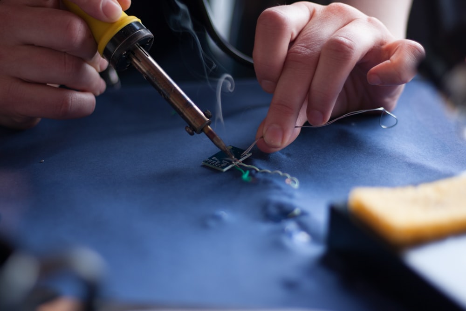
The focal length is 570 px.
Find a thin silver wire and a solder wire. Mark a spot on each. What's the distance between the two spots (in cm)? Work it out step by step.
Thin silver wire: pixel (340, 118), depth ≈ 35.7 cm
Solder wire: pixel (248, 177), depth ≈ 31.0 cm
Difference in the image plane ≈ 6.9 cm
Depth difference = 35.7 - 31.0 = 4.7 cm
Total distance = √(difference in the image plane² + depth difference²) = √(6.9² + 4.7²) = 8.3 cm
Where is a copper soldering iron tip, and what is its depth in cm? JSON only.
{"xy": [217, 141], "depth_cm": 32.0}
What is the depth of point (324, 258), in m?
0.253
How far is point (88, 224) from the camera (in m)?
0.274
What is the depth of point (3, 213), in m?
0.283
